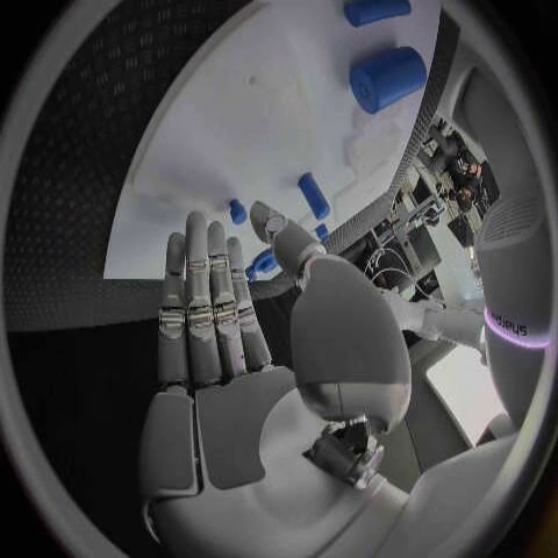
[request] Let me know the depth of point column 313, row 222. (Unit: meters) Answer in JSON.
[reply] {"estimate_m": 0.27}
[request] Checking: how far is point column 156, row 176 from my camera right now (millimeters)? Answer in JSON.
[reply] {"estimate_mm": 73}
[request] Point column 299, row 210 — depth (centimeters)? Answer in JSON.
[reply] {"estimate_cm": 22}
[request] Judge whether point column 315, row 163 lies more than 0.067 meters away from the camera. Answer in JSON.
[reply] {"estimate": true}
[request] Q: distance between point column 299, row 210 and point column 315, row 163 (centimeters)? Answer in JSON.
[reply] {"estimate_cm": 7}
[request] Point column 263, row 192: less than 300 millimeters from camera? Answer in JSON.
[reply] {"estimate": true}
